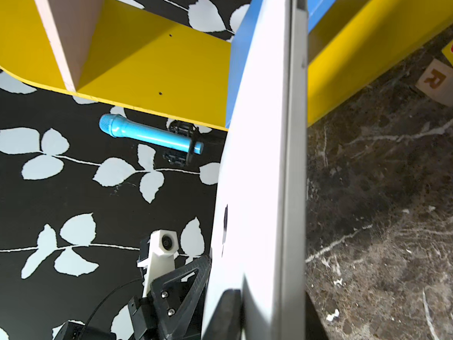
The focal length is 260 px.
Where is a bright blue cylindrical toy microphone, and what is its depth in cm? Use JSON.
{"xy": [117, 125], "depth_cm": 56.9}
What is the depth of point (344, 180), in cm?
39.1
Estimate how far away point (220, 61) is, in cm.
55.6
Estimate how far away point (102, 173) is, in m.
0.738
